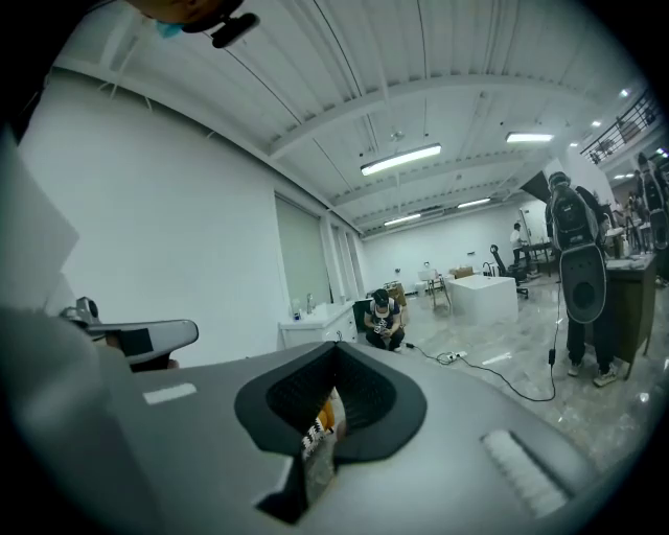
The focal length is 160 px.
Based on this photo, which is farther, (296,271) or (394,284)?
(394,284)

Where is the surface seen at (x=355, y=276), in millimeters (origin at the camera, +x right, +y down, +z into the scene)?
(639, 289, 4703)

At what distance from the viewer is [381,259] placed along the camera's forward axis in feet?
17.525

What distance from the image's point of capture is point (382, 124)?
158.8cm

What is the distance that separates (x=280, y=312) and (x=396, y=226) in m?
4.753

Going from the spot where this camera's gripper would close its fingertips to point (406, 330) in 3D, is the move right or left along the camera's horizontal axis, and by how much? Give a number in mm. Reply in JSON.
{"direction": "right", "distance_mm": 1293}

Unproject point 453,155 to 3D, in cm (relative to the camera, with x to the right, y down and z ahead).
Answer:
(226.5, -213.9, 222.6)

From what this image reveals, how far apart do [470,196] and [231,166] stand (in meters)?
5.678

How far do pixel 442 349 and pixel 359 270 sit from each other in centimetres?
326.3

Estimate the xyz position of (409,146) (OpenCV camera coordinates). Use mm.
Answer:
(1194, -1924, 2036)

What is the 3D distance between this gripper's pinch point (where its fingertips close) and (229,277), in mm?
1309

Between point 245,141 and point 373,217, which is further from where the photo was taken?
point 373,217

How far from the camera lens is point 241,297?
118.5 centimetres

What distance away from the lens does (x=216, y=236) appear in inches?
42.79

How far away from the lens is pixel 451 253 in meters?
4.569

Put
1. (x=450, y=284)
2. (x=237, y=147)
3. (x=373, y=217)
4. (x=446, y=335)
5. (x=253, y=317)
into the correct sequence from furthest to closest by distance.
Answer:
(x=373, y=217) → (x=450, y=284) → (x=446, y=335) → (x=237, y=147) → (x=253, y=317)

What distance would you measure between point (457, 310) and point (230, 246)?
150.56 inches

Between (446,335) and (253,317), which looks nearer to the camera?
(253,317)

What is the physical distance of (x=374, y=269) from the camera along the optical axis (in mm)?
5402

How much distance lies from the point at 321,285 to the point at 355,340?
1.232 m

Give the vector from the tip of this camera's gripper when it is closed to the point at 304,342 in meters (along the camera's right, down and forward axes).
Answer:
(-0.269, 0.643, 1.256)

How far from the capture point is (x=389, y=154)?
219.4cm

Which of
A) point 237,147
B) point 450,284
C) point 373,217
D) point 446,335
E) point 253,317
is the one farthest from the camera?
point 373,217

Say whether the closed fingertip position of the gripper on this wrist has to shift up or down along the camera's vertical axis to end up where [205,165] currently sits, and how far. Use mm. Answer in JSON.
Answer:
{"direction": "up", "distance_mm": 956}

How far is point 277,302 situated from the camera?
1.548 metres

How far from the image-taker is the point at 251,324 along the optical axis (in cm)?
119.1

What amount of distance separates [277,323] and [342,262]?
110.53 inches
